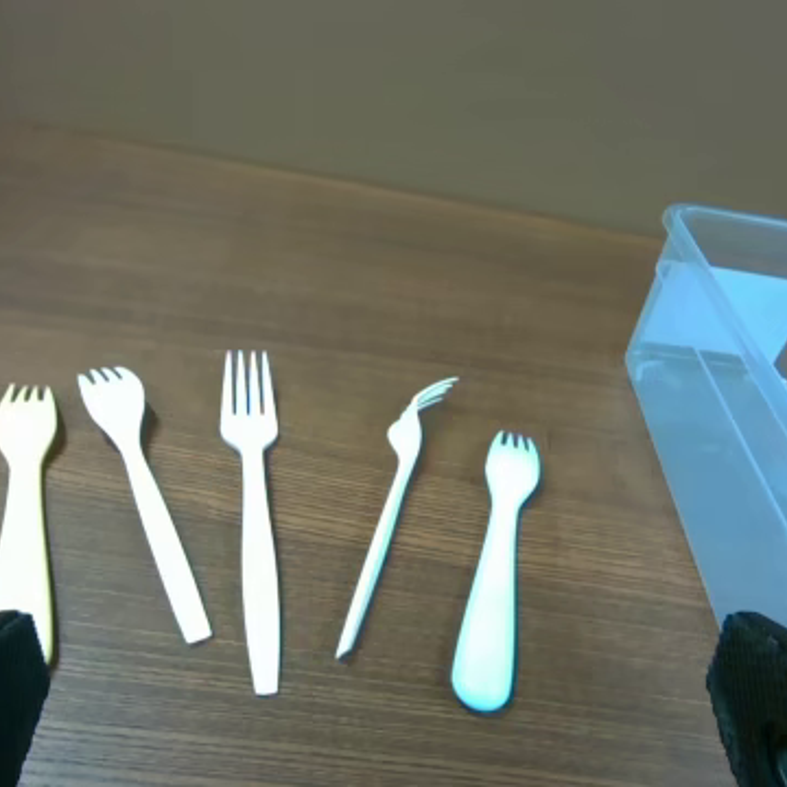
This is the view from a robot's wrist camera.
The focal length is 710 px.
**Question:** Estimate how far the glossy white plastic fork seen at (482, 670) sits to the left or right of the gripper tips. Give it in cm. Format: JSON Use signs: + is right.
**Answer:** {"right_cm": 3.7}

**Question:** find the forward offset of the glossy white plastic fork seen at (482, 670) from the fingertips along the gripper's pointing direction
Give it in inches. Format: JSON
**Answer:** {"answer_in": 4.6}

